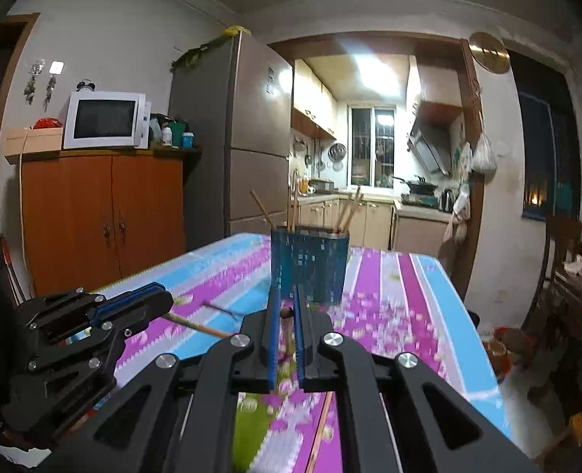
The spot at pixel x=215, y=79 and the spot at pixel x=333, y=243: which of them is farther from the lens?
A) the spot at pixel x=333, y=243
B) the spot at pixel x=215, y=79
B
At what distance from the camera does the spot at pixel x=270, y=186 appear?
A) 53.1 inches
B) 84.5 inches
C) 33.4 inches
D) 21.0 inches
A
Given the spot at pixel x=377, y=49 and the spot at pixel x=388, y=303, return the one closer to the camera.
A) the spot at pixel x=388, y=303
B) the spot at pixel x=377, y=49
A
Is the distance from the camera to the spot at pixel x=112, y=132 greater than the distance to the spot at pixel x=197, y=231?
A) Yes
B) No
B
